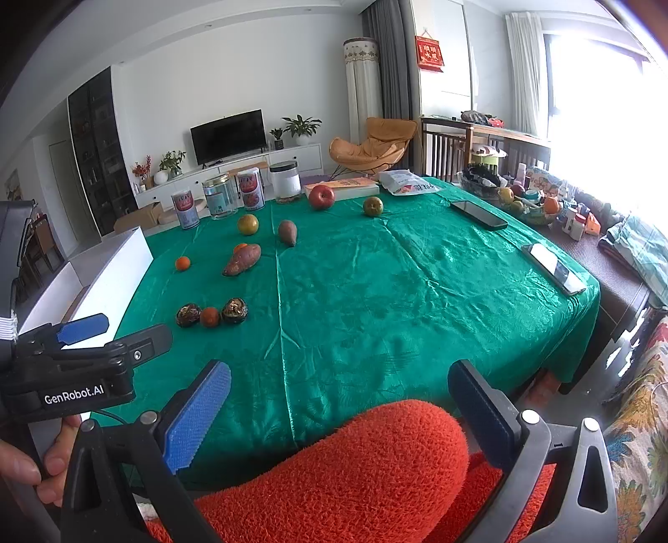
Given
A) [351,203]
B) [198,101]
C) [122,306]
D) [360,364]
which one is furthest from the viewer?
[198,101]

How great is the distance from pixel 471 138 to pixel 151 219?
3.296 metres

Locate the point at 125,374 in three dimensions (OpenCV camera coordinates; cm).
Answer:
(-9.5, 3.9, 8.0)

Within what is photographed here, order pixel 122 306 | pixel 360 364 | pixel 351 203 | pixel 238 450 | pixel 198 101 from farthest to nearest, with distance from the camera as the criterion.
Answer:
pixel 198 101 > pixel 351 203 > pixel 122 306 > pixel 360 364 > pixel 238 450

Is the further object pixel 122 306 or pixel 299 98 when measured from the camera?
pixel 299 98

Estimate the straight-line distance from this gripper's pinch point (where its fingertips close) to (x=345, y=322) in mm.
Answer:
208

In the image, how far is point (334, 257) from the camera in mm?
466

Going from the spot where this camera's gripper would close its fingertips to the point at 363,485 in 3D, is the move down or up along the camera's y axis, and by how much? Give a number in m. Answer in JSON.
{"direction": "down", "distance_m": 0.097}

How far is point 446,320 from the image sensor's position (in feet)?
1.056

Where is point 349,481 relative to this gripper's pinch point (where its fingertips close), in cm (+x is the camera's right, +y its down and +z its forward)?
(0.6, 9.7, 0.9)

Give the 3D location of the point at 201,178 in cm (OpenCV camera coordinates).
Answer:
(-159.6, -126.7, 250.3)

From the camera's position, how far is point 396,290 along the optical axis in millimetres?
380

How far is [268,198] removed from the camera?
77.9 centimetres

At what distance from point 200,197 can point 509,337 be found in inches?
125.72

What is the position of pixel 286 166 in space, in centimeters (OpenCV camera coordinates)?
(-14.8, -34.7, 67.1)

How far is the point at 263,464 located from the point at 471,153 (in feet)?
7.470

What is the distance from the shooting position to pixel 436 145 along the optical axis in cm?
210.4

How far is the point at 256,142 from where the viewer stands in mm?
2589

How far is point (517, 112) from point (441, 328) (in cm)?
363.8

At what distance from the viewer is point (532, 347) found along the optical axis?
0.919 ft

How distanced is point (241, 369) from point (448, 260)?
0.379 meters

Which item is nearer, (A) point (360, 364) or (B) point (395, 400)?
(B) point (395, 400)

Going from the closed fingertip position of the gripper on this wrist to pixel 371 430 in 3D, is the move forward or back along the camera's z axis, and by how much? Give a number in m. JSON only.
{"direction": "forward", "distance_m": 0.050}

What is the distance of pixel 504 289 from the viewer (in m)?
0.358

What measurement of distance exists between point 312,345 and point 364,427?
0.142 meters

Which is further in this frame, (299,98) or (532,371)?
(299,98)

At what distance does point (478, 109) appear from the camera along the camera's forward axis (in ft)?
7.272
